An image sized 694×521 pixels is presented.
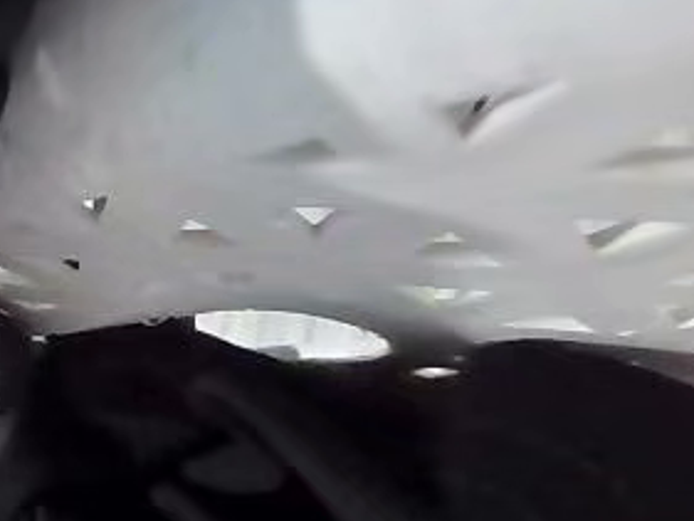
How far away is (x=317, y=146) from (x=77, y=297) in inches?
1.70

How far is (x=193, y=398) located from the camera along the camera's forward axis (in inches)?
3.51

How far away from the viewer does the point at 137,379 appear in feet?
0.303

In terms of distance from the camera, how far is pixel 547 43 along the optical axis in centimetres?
5.2

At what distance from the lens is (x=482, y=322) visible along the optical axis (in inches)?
3.34

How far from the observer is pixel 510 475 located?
0.079 meters

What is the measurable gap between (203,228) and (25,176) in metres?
0.018

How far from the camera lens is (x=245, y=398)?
86mm

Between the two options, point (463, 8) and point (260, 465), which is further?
point (260, 465)

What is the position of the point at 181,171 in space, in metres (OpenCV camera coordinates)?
(-0.015, -0.008, 0.066)

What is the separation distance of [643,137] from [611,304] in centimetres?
2.4

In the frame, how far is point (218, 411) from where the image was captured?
0.288 ft

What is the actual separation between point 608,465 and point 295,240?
0.125 feet

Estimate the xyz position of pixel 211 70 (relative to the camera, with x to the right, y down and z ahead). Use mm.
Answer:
(-10, -14, 56)

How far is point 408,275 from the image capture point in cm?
7.8

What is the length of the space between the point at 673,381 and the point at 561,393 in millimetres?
11

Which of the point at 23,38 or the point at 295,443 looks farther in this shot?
the point at 295,443

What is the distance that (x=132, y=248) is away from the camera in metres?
0.078

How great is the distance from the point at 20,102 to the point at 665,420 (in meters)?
0.071

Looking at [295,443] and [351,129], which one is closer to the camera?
[351,129]

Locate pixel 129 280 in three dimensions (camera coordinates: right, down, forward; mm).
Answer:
(-25, 2, 84)
